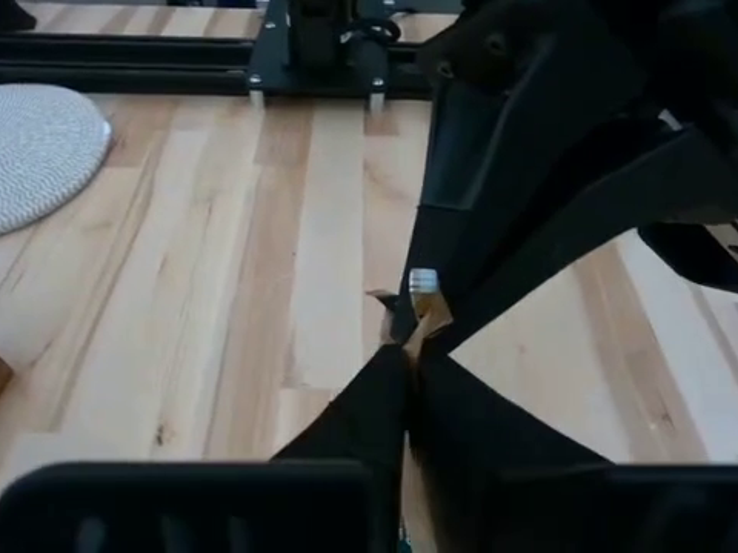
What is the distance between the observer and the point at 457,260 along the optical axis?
4.37 inches

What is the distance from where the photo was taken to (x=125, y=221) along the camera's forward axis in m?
0.348

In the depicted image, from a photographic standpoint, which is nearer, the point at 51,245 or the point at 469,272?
the point at 469,272

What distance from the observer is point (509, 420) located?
0.070 meters

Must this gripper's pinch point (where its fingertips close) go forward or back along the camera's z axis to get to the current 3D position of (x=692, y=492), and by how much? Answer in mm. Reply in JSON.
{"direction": "back", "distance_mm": 75}

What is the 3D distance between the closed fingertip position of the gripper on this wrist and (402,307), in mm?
18

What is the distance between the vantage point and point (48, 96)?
0.431 m

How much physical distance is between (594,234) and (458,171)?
0.035 m

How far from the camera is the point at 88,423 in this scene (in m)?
0.253

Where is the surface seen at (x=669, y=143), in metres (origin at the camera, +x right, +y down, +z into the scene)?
(0.062, -0.027, 0.102)

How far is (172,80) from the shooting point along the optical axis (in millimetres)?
449

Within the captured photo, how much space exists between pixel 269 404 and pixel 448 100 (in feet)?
0.617

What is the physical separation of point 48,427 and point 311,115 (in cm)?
31.0

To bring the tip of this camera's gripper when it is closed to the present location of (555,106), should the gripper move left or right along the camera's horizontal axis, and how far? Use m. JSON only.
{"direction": "right", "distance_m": 0.028}

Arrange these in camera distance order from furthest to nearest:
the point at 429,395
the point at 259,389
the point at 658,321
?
the point at 658,321, the point at 259,389, the point at 429,395

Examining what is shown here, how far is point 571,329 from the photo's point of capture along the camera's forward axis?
0.990ft

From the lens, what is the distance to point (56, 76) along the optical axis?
1.468 feet

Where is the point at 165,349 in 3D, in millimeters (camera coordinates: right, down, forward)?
(-116, 42, 282)

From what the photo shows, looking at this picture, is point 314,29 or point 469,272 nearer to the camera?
point 469,272

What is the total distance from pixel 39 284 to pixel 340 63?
29.8 cm

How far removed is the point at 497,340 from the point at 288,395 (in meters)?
0.125

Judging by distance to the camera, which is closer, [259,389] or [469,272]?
[469,272]

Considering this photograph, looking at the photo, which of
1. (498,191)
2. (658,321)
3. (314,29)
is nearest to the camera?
(498,191)

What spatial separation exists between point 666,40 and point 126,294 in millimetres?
300

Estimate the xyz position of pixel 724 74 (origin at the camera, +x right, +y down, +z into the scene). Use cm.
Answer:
(7.5, -4.3, 10.5)

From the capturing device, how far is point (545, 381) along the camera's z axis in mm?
278

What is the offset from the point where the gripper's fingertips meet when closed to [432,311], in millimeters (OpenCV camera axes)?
(5, -12, 3)
